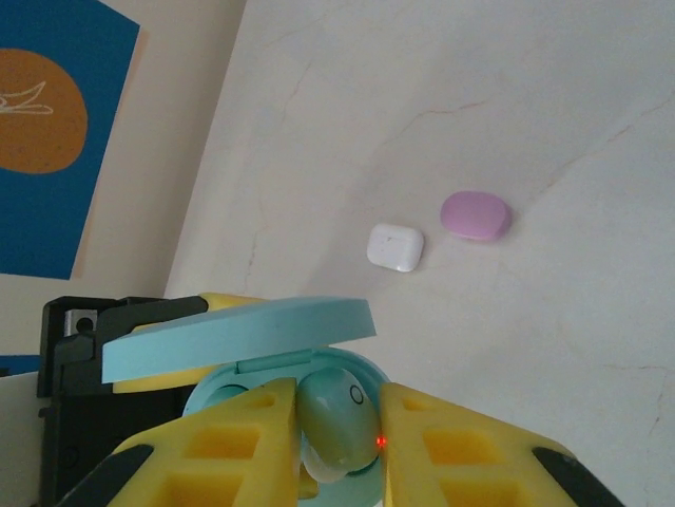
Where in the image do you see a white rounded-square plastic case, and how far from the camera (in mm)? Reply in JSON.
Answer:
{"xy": [396, 246], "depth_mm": 412}

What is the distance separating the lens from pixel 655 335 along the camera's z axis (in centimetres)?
28.9

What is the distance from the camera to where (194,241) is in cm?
67.6

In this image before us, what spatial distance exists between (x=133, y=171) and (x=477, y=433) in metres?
0.730

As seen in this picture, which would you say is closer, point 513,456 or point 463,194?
point 513,456

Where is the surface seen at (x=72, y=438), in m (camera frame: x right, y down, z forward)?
(-0.088, 0.062, 0.137)

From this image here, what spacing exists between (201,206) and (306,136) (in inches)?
9.27

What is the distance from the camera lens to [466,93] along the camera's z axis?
414 millimetres

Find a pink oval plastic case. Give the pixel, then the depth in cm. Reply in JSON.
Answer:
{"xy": [475, 214], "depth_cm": 36.1}

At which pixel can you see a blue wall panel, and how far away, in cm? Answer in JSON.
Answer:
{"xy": [53, 137], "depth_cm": 59.0}

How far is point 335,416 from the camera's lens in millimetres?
81

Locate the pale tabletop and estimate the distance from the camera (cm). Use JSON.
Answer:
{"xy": [527, 370], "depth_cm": 33.7}

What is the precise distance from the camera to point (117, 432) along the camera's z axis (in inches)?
5.78

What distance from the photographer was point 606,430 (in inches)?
11.71

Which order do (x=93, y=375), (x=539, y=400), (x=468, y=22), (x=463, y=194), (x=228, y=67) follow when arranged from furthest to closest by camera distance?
(x=228, y=67) → (x=468, y=22) → (x=463, y=194) → (x=539, y=400) → (x=93, y=375)

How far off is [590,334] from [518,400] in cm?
7.8

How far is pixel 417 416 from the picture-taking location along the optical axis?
73mm

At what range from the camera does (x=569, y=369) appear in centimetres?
31.9

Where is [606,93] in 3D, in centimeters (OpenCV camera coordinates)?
(22.1, -13.0, 33.4)

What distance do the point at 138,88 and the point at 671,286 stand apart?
2.377ft

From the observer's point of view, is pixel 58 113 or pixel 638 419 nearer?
pixel 638 419
